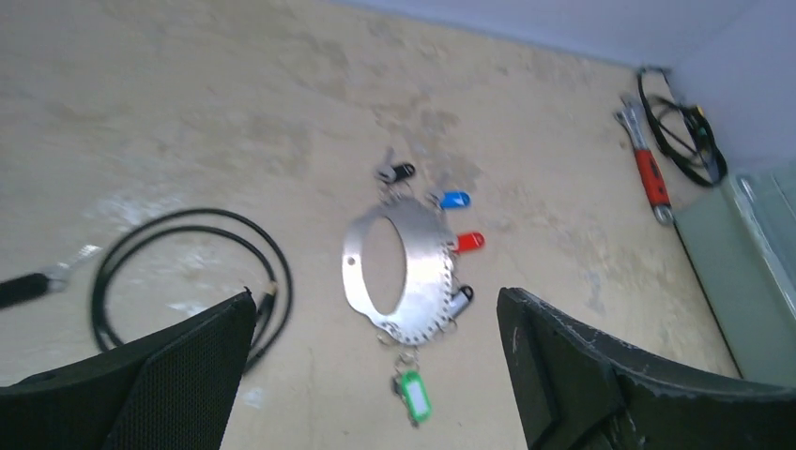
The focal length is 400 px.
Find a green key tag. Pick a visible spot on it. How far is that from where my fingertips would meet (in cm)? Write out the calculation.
Where the fingertips would meet: at (382, 294), depth ~ 14.8 cm
Green key tag: at (413, 388), depth ~ 39.6 cm
Forward = object depth - fingertip depth = 39.6 - 14.8 = 24.8 cm
Right of the fingertips ~ 1.7 cm
Down from the fingertips ~ 13.4 cm
Distance = sqrt(forward**2 + right**2 + down**2) = sqrt(24.8**2 + 1.7**2 + 13.4**2) = 28.2 cm
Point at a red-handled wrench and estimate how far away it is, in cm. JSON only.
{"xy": [628, 114], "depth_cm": 70.2}
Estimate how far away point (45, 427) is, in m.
0.056
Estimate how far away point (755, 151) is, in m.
0.713
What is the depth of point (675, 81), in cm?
85.2
